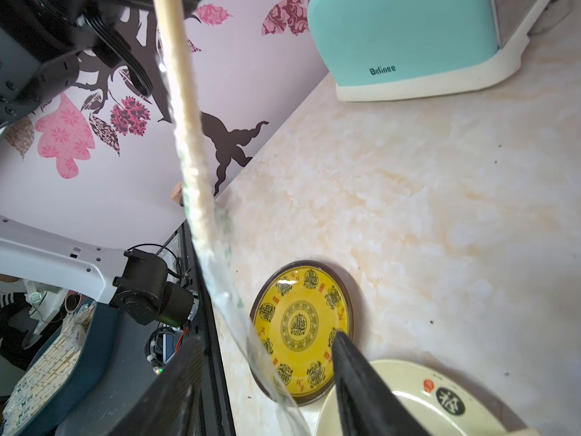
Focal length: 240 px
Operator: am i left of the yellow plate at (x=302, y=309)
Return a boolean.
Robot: true
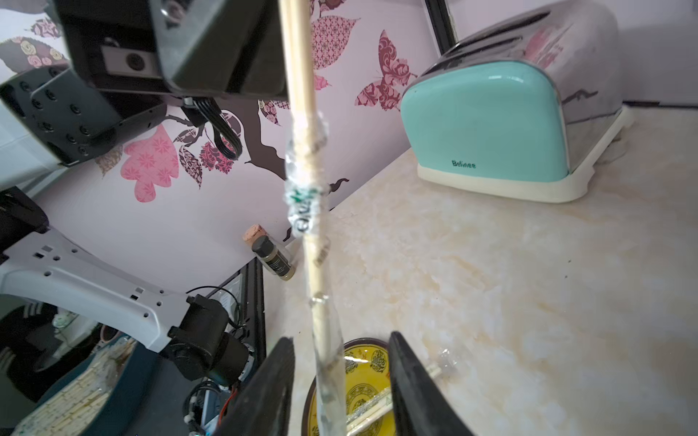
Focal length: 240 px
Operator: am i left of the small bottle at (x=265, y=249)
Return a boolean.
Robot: false
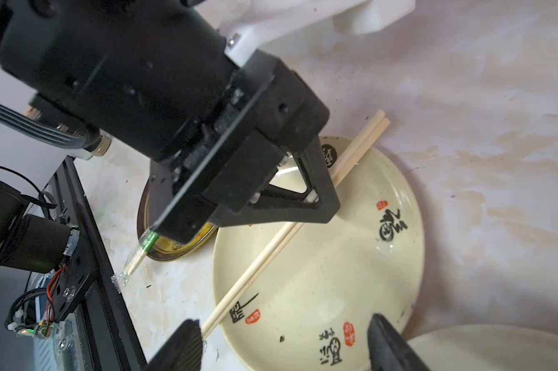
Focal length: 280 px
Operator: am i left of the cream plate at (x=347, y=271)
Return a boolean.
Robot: true
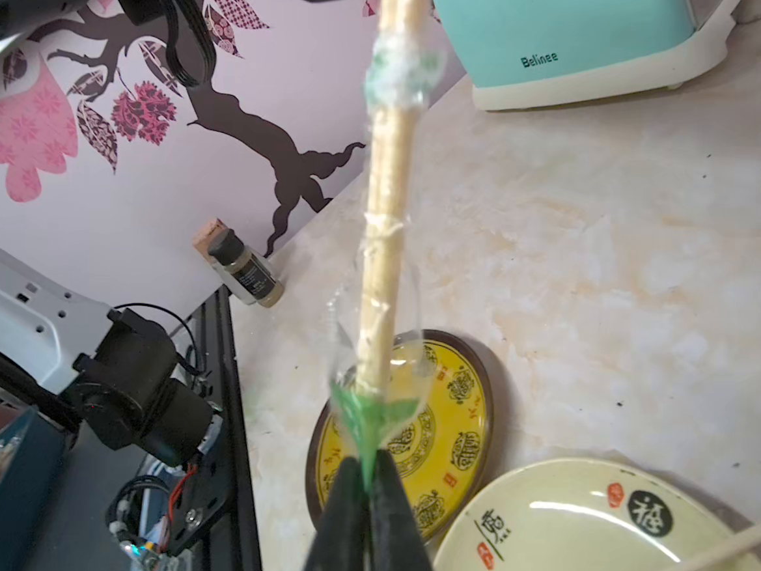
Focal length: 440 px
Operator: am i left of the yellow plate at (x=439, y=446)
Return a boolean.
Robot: true
